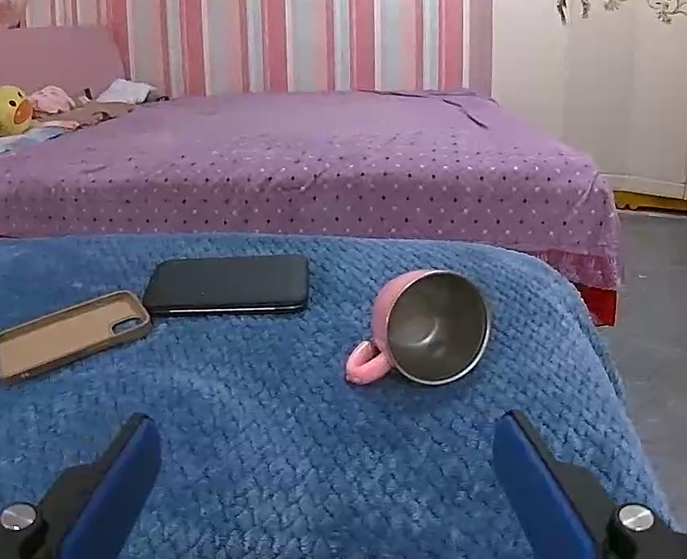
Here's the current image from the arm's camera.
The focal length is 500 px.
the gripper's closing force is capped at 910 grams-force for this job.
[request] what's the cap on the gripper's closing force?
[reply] it's capped at 910 grams-force.
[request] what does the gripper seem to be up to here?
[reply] it looks like it's getting ready to pick up or move one of the items lying on the blue blanket.
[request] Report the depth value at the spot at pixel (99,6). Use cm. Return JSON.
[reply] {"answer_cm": 256.5}
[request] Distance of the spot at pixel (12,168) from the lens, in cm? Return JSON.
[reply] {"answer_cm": 117.6}
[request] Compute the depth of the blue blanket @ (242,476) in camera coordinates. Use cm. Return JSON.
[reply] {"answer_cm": 26.7}
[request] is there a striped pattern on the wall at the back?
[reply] yes, the back wall has vertical stripes.
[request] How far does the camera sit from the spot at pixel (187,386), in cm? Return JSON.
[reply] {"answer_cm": 34.4}
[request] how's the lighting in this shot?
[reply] the scene is lit fairly evenly, and things are easy to make out.
